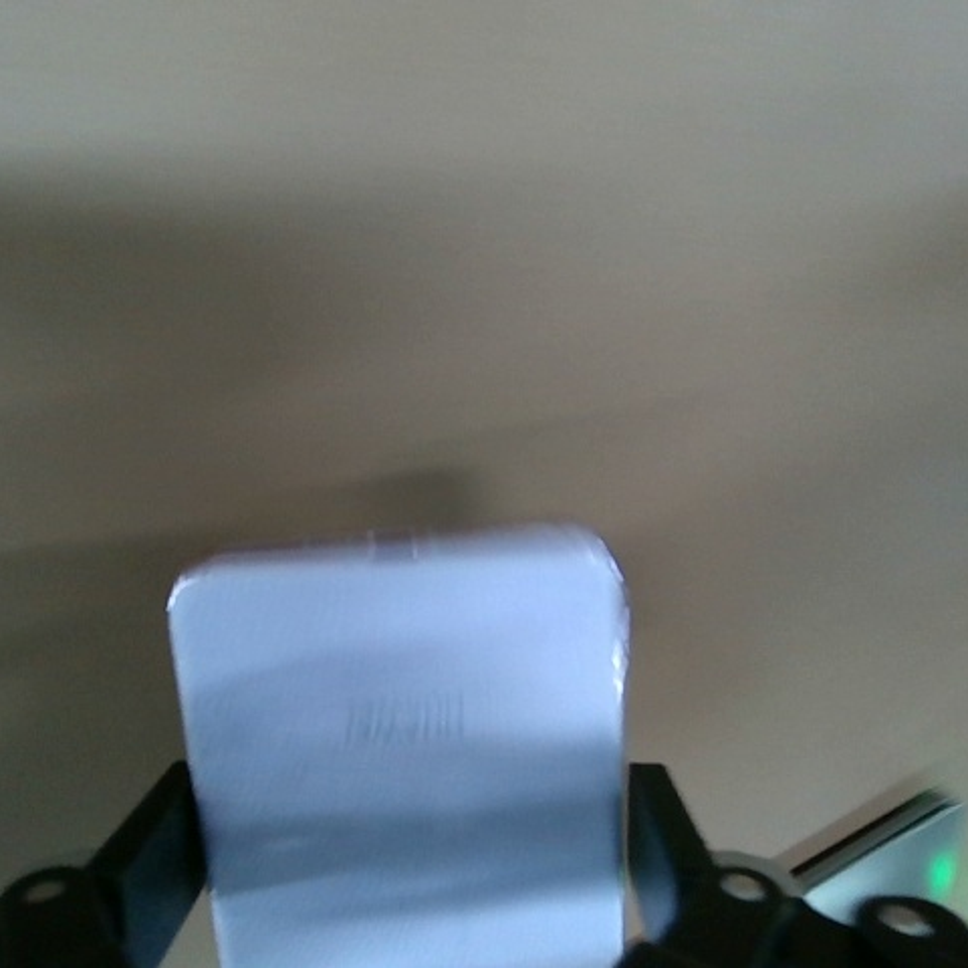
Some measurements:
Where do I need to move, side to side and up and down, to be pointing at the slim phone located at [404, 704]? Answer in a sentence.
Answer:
The lateral and vertical move bringing the gripper in line with the slim phone located at [404, 704] is 0.0 in to the left and 1.2 in up.
